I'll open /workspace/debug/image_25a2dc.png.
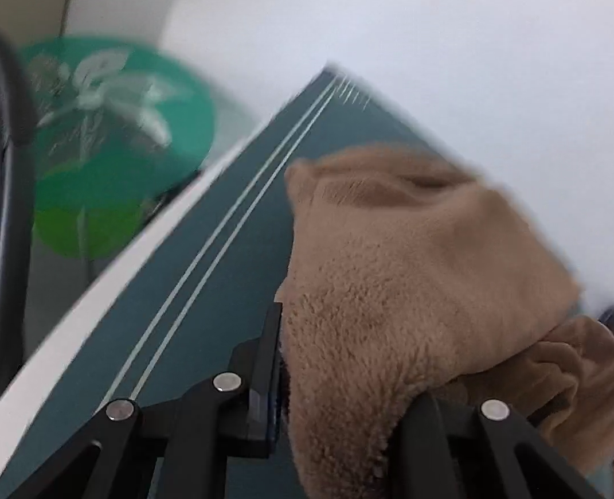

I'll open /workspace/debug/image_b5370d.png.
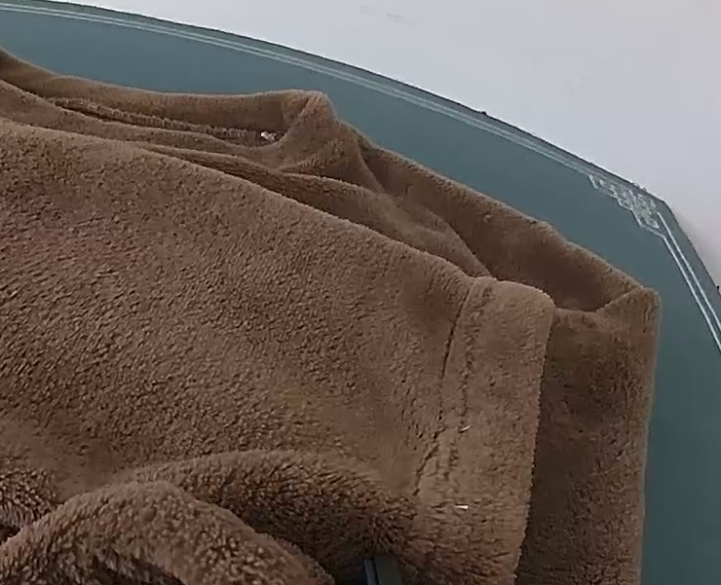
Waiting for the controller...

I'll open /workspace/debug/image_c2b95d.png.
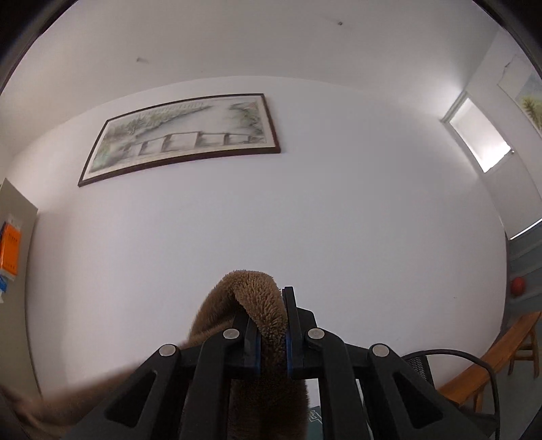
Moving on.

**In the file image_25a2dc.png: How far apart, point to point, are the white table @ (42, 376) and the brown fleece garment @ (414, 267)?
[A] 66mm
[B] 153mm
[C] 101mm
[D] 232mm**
D

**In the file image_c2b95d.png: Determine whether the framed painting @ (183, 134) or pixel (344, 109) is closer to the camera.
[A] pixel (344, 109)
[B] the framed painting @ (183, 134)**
B

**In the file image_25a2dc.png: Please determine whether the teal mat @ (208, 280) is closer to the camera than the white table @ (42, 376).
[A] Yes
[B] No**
B

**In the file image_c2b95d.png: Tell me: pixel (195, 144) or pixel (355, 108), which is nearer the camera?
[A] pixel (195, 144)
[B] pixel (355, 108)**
A

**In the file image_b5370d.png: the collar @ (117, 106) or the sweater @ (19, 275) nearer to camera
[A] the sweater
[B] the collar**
A

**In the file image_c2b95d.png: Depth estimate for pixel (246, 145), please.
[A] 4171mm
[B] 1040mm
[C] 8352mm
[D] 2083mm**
B

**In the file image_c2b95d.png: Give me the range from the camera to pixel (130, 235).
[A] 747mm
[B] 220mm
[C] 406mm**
A

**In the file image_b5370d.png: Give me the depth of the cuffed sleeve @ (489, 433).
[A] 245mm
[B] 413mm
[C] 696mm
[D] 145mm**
D

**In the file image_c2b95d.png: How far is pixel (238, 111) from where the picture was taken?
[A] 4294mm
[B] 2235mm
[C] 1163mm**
C

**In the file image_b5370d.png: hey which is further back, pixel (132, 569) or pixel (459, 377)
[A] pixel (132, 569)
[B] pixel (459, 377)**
B

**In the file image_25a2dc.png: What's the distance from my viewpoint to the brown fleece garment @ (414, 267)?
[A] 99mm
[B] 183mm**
A

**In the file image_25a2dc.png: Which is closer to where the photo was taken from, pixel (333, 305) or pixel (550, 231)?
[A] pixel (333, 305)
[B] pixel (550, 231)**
A

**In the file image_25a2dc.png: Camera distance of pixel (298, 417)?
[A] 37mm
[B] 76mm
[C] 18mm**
B

